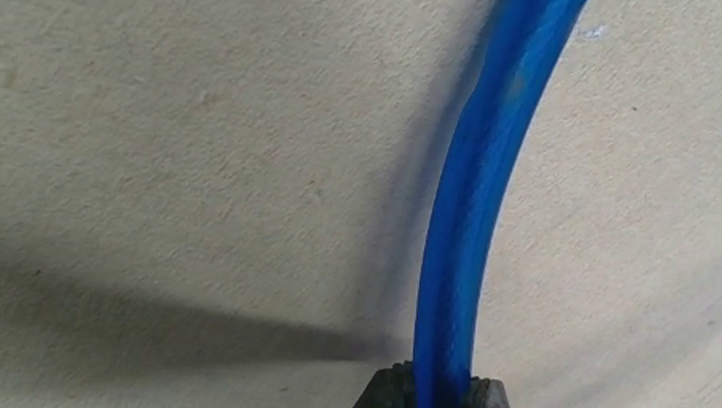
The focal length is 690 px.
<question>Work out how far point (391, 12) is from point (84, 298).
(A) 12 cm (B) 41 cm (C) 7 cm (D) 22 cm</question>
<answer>(C)</answer>
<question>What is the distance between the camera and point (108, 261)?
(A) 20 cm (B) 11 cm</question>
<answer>(B)</answer>
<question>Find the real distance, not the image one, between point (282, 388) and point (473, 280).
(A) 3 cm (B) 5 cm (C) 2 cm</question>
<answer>(B)</answer>
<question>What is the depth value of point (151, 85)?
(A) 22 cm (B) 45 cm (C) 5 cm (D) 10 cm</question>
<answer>(D)</answer>
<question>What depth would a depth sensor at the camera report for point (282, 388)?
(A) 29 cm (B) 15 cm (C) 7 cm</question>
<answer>(B)</answer>
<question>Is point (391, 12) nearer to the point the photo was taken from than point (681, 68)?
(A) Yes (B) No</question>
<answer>(A)</answer>
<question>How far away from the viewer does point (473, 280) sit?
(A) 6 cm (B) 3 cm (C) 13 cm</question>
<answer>(C)</answer>
